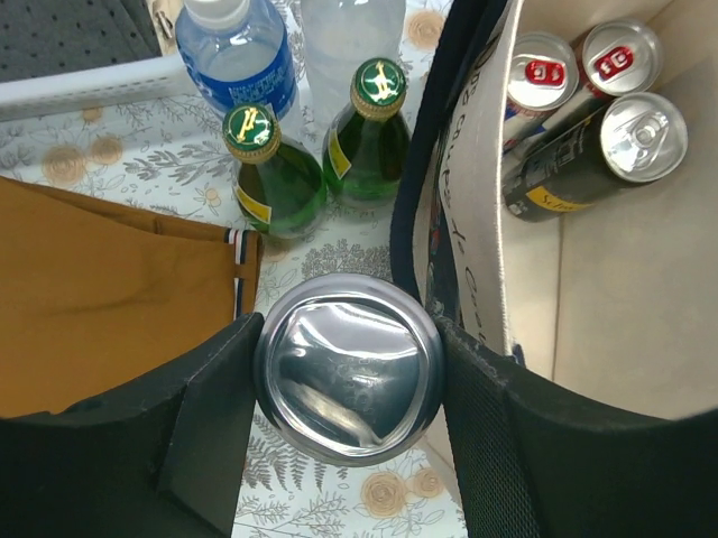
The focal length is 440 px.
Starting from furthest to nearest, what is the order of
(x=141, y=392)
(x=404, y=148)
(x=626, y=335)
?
1. (x=626, y=335)
2. (x=404, y=148)
3. (x=141, y=392)

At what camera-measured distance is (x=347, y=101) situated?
1.023ft

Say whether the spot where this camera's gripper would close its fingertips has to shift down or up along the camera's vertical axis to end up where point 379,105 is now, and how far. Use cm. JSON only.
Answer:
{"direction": "up", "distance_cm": 10.1}

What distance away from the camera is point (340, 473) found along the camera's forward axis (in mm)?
383

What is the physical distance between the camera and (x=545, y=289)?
398 millimetres

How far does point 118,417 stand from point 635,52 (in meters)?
0.34

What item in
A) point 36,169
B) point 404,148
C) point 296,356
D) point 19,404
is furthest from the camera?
point 36,169

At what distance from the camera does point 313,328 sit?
123 millimetres

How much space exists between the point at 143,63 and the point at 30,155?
7.19 inches

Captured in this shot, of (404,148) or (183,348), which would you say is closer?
(404,148)

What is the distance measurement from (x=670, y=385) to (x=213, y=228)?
0.35 meters

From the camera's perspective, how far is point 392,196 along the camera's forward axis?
0.34 meters

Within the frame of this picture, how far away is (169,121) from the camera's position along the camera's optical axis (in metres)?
0.40

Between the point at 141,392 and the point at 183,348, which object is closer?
the point at 141,392

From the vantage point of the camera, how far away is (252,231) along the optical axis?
14.45 inches

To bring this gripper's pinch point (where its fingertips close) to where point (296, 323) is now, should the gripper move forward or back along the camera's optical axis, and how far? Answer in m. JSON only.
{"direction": "back", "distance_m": 0.026}

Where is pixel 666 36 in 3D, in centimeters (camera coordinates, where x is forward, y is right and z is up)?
(28.4, 20.7, 15.4)

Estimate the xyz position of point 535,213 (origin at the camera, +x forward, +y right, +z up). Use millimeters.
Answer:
(369, 156, 50)

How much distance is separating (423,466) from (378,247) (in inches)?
7.81

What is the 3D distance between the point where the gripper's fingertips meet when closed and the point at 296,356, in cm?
3.1

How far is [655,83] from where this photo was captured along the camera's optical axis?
0.991 ft

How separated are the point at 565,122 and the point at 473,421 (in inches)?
11.49

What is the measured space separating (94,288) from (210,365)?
30.3 centimetres

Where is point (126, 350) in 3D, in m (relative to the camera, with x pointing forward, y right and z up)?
(0.360, -0.185, -0.064)

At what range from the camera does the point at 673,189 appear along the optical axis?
0.974 ft

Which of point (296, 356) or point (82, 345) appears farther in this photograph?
point (82, 345)

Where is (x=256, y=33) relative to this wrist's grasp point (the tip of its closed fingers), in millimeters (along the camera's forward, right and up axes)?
(79, -48, 143)
